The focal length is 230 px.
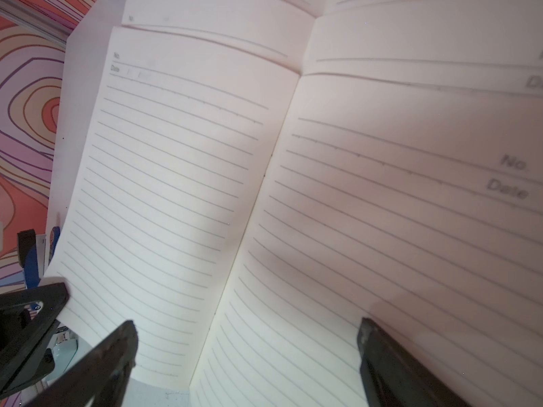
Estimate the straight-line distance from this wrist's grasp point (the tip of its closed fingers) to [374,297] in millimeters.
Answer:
56

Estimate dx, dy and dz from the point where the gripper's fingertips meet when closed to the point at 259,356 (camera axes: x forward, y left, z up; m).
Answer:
(0.039, -0.001, -0.033)

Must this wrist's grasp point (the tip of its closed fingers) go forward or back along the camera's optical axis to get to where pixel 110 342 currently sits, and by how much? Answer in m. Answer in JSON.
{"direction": "back", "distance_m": 0.021}

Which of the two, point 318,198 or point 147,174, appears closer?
point 318,198

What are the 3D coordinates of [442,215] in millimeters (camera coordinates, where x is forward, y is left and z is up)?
(94, -65, -4)

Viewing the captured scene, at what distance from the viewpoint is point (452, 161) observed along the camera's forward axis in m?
0.091

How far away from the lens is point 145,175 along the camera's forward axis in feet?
0.459

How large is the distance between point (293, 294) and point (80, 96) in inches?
20.83

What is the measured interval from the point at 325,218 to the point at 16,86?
2.525 feet

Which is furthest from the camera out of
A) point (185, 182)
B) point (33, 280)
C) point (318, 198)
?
point (33, 280)

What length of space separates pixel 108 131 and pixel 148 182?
0.049m

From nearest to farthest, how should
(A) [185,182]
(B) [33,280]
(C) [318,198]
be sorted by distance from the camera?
(C) [318,198] < (A) [185,182] < (B) [33,280]

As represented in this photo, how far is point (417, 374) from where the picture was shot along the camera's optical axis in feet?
0.226

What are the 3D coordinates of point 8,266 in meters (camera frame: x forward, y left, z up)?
(0.486, 0.631, -0.141)

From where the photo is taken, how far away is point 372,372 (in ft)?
0.292

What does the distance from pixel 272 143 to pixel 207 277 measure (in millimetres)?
91

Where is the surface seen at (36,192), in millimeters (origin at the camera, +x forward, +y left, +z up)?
(514, 589, 25)

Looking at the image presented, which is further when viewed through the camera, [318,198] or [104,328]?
[104,328]

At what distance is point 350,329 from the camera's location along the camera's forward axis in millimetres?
112

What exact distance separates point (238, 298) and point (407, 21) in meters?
0.154

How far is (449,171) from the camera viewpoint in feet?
0.300

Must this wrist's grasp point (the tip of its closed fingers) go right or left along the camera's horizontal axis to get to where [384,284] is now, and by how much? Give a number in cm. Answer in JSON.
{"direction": "right", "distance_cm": 5.7}

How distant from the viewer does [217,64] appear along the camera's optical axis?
129 millimetres

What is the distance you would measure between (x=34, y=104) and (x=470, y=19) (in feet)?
2.594

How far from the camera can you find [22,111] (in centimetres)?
48.8

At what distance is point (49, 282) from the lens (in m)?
0.162

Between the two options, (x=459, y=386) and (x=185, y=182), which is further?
(x=185, y=182)
